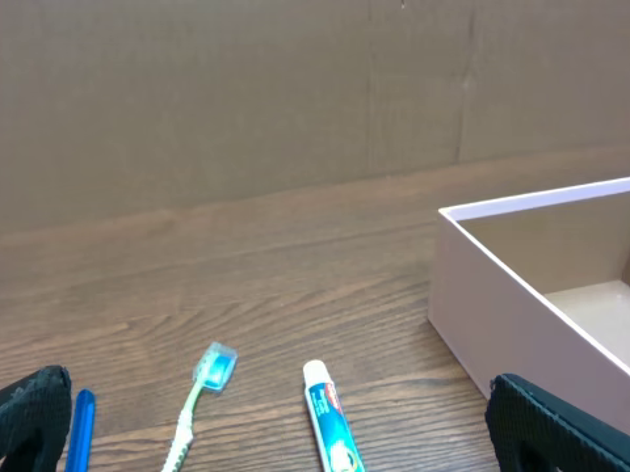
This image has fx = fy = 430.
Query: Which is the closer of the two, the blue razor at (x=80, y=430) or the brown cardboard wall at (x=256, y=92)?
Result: The blue razor is nearer the lens.
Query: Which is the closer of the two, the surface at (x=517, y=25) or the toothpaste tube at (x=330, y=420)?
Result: The toothpaste tube at (x=330, y=420) is nearer the lens.
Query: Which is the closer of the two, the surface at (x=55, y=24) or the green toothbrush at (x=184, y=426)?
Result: The green toothbrush at (x=184, y=426) is nearer the lens.
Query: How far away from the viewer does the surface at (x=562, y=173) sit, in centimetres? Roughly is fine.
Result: About 62 centimetres.
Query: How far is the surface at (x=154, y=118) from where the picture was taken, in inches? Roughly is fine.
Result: About 21 inches from the camera.
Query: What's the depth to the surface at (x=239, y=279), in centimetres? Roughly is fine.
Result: Maybe 43 centimetres.
